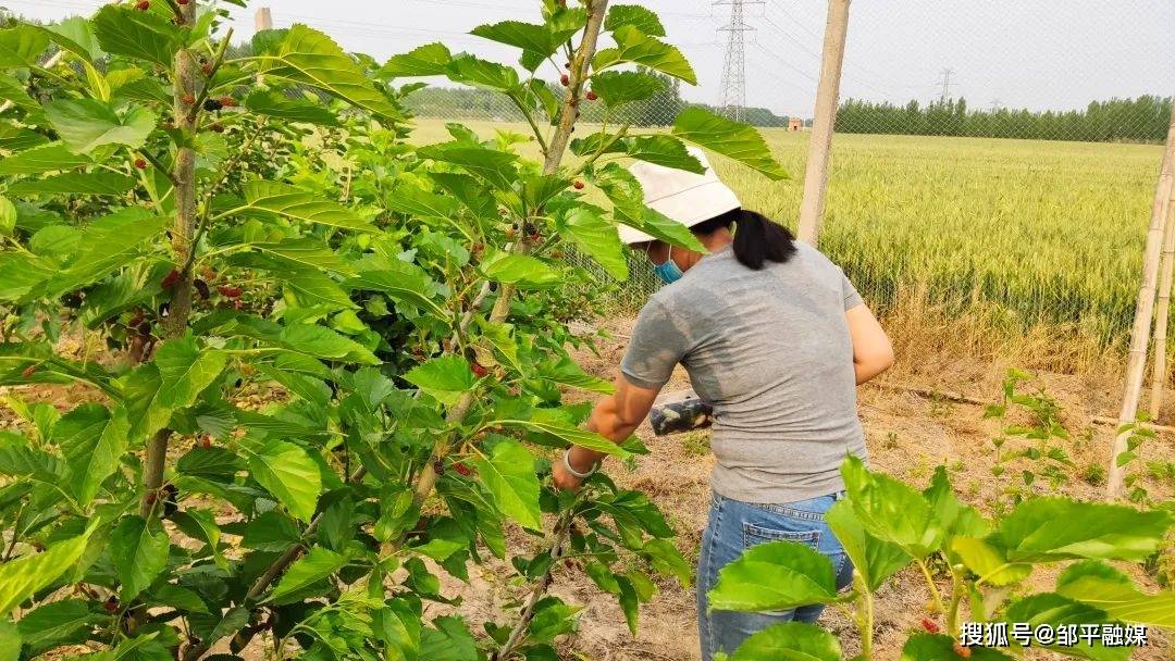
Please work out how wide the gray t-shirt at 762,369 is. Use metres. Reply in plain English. The gray t-shirt at 762,369 is approximately 0.49 m in width.
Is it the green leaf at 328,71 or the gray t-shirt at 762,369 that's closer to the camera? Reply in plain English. Looking at the green leaf at 328,71 and the gray t-shirt at 762,369, what sits nearer the lens is the green leaf.
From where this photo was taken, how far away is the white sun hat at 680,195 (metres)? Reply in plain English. The white sun hat at 680,195 is at a depth of 2.39 m.
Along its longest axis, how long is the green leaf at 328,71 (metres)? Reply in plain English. Lengthwise, the green leaf at 328,71 comes in at around 0.18 m.
